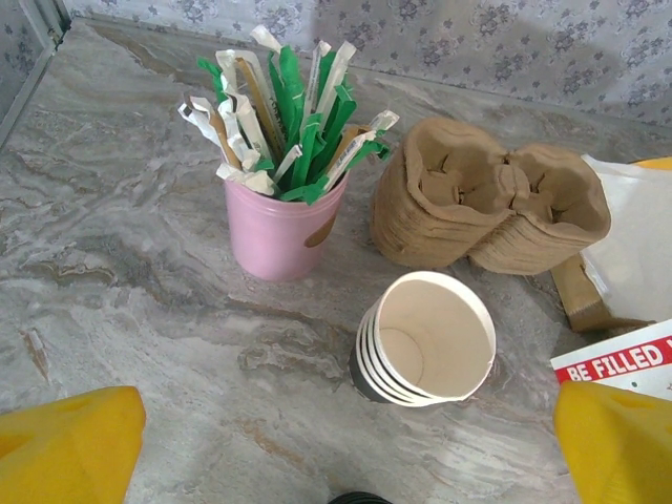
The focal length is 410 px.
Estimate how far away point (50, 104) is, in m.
0.492
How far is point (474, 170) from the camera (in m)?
0.404
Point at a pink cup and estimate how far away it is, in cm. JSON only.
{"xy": [278, 236], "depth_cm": 35.7}
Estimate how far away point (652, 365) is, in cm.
35.4
